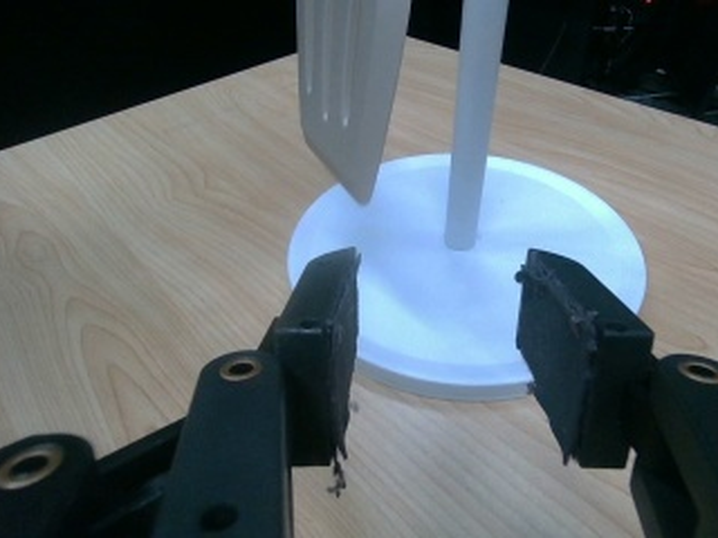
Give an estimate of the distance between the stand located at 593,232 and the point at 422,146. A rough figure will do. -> Between the stand located at 593,232 and the point at 422,146, the distance is 17 centimetres.
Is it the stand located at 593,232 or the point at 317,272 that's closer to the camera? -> When the stand located at 593,232 and the point at 317,272 are compared by distance to the camera, the closer is the point at 317,272.
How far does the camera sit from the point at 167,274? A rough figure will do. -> Relative to the camera, the point at 167,274 sits at a depth of 31 centimetres.
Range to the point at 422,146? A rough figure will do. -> The camera depth at the point at 422,146 is 41 centimetres.
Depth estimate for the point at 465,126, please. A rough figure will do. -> The point at 465,126 has a depth from the camera of 24 centimetres.
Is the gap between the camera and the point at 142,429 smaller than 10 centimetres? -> no
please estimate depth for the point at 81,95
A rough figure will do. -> By my estimate, the point at 81,95 is 59 centimetres from the camera.
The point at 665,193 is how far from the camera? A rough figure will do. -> Measured from the camera, the point at 665,193 is 33 centimetres away.
